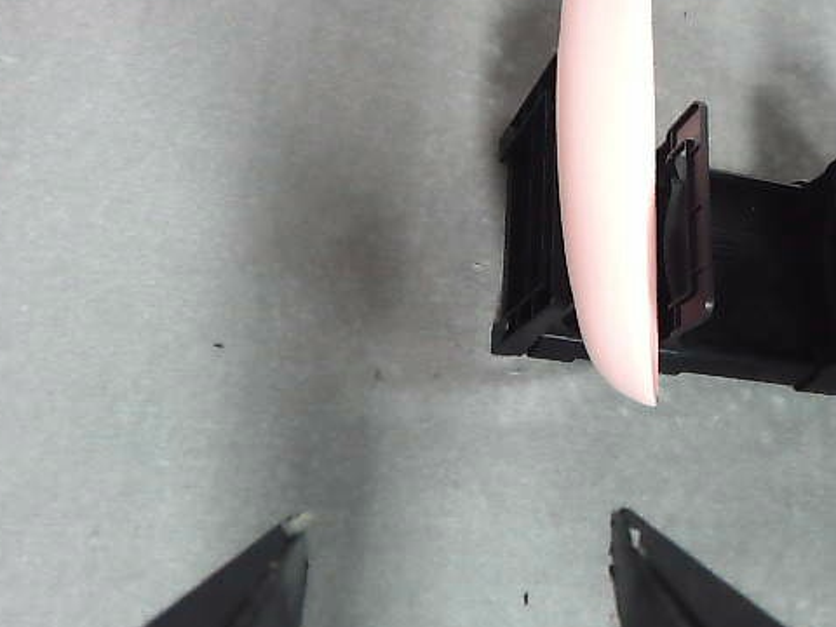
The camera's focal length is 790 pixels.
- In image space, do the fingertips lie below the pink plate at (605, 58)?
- Yes.
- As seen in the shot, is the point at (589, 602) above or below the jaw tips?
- Below.
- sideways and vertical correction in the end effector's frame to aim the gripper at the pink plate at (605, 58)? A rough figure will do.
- Right 4 cm; up 7 cm.
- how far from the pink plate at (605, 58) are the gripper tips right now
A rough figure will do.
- Around 17 cm.
